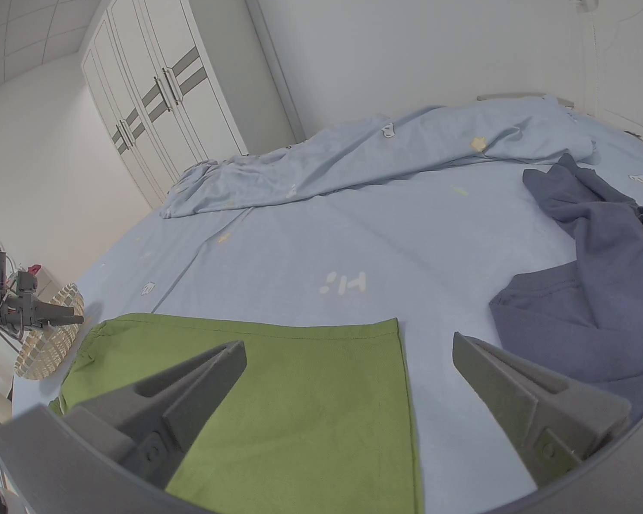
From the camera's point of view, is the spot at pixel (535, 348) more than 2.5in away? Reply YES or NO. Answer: YES.
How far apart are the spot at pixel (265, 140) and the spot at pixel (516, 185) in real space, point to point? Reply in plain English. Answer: The spot at pixel (265, 140) and the spot at pixel (516, 185) are 50.2in apart.
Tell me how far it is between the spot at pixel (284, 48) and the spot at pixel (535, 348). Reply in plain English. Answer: The distance of the spot at pixel (284, 48) from the spot at pixel (535, 348) is about 66.4in.
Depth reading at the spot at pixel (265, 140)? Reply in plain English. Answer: Along the camera's viewing axis, the spot at pixel (265, 140) is 47.0in out.
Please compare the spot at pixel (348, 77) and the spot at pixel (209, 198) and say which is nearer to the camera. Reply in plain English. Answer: Measured from the camera, the closer of the spot at pixel (348, 77) and the spot at pixel (209, 198) is the spot at pixel (209, 198).
